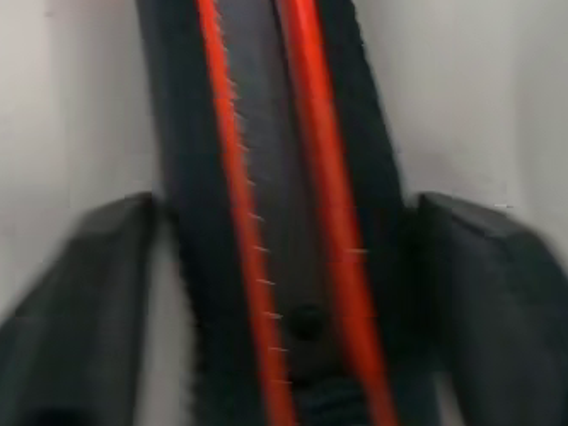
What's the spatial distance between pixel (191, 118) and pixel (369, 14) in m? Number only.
0.03

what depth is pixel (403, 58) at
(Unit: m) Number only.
0.10

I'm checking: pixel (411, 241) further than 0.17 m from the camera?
No.

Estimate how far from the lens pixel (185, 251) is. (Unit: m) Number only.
0.09

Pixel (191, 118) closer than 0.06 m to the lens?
No.

